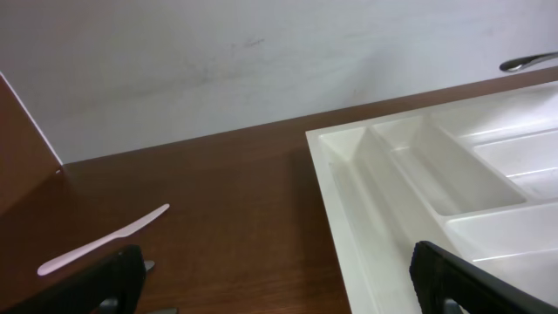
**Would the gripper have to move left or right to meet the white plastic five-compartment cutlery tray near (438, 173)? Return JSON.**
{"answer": "right"}

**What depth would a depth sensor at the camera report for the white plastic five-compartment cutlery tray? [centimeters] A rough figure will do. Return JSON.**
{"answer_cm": 36}

